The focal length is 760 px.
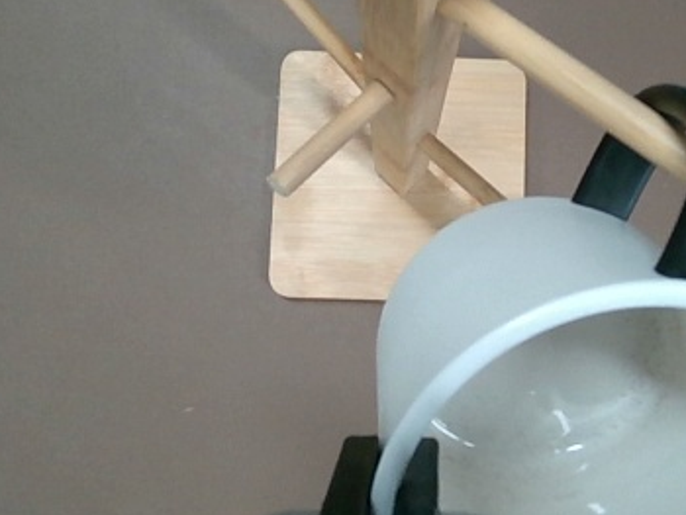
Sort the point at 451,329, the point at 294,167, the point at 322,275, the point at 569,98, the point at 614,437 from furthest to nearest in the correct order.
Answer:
the point at 322,275 → the point at 294,167 → the point at 614,437 → the point at 569,98 → the point at 451,329

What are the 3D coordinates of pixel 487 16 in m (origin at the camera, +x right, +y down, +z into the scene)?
(0.037, -0.062, 0.189)

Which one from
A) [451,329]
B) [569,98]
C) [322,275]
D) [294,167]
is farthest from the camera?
[322,275]

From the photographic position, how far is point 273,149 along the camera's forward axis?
0.503 metres

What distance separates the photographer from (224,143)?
0.506 meters

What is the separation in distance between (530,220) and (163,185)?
14.70 inches

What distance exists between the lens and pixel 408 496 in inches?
5.44

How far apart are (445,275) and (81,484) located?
398 millimetres

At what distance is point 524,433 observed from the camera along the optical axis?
22.2 centimetres

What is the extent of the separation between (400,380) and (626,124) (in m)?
0.076

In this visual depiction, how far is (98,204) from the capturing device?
0.508 meters

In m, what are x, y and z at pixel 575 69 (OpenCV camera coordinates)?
(0.055, -0.045, 0.174)

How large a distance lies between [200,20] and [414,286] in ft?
1.283

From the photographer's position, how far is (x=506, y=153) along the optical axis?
48.5 centimetres

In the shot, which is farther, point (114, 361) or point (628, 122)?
point (114, 361)

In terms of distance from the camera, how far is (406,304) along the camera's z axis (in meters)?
0.174

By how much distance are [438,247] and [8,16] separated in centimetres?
44.6

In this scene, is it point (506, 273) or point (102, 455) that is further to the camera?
point (102, 455)

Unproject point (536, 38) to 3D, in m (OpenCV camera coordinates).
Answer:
(0.048, -0.055, 0.184)

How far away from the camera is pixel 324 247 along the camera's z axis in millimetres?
487

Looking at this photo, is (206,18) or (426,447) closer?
(426,447)

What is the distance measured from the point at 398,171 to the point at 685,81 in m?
0.223

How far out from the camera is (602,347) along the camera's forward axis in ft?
0.702
